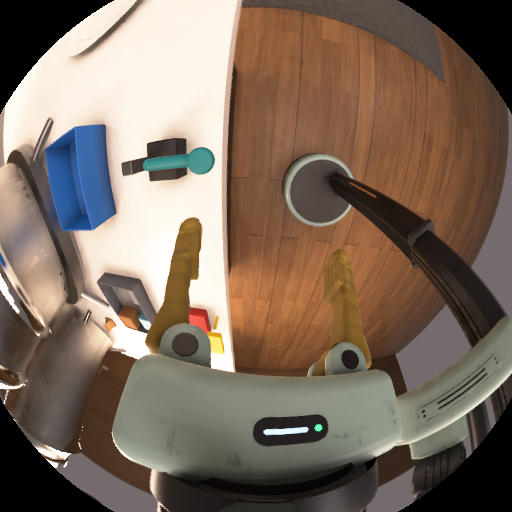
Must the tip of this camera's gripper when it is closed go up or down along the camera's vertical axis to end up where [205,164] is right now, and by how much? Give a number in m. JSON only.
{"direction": "up", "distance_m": 0.073}

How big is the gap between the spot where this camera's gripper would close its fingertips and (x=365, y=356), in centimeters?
10.0

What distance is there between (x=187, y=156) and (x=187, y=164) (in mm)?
15

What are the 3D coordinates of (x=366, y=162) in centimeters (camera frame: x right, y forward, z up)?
(73.9, 90.2, 62.5)

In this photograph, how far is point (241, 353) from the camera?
95.22 inches

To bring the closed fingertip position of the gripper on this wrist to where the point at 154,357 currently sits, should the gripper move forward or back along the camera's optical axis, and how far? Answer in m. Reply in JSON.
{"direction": "back", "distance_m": 0.099}

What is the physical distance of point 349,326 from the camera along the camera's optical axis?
0.075 metres

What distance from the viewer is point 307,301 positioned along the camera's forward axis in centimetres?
165.9

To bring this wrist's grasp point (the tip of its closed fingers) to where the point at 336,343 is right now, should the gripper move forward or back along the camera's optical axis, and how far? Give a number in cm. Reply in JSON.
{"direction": "back", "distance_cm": 6.5}

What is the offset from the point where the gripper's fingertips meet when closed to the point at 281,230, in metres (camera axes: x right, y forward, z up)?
(0.172, 1.102, 0.175)

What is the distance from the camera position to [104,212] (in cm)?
23.9

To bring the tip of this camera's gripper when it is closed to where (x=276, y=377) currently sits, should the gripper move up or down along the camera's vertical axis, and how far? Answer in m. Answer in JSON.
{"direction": "down", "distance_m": 0.040}

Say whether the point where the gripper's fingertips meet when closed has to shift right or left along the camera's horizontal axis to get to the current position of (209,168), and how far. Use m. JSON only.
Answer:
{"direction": "left", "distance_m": 0.050}

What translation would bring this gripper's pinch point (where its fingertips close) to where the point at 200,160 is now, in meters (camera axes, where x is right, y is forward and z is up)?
(-0.057, -0.003, 0.077)

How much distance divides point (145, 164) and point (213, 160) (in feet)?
0.268

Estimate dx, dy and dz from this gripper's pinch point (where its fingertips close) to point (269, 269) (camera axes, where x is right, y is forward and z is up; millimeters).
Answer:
(102, 1308, -117)

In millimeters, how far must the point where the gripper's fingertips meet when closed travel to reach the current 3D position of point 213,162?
88

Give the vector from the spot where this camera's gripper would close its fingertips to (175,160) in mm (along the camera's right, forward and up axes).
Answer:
(-87, 6, 86)

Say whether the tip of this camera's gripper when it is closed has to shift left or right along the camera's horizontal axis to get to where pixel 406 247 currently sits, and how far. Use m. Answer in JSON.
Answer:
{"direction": "right", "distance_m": 0.370}
